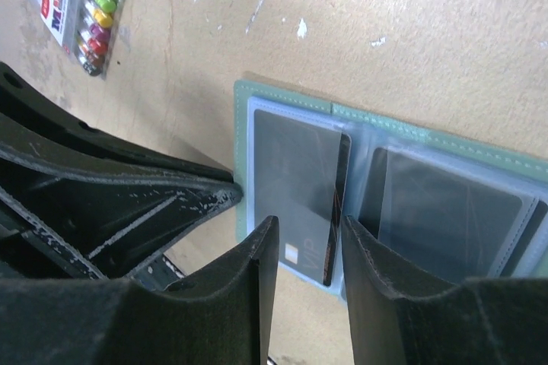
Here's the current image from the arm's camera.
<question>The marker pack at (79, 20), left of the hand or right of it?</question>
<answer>left</answer>
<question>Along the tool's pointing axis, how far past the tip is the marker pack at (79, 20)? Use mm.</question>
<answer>152</answer>
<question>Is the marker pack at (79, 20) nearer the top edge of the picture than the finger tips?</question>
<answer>yes</answer>
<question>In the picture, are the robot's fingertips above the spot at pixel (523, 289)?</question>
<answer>yes</answer>
